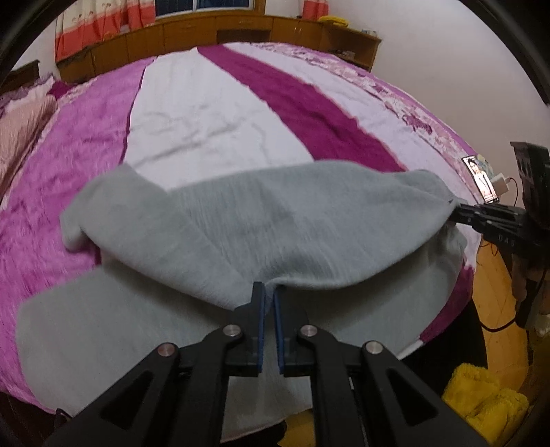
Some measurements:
Query: What is the depth value of the bed at pixel column 213, row 102?
A) 0.37 m
B) 0.66 m
Result: A
Query: Depth of the grey pants at pixel column 275, row 226 from the viewer?
A) 0.09 m
B) 0.15 m
Result: B
Query: Relative to the camera, is pixel column 218, row 278 nearer than pixel column 287, row 95?
A) Yes
B) No
Result: A
Query: Range to pixel column 213, row 150?
A) 0.41 m
B) 0.28 m
Result: B
Query: Which of pixel column 263, row 161 and pixel column 326, row 114 is the camera farther from?
A) pixel column 263, row 161
B) pixel column 326, row 114
Result: B
Query: is pixel column 242, row 288 closer than 0.2 m to the camera
A) No
B) Yes
Result: B
Query: For the log: distance between the grey pants at pixel column 275, row 226 and pixel column 421, row 212?
A) 0.25 m
B) 0.15 m
Result: B
Query: Less than 0.07 m from the camera: is that where pixel column 421, row 212 is?
A) Yes
B) No
Result: B
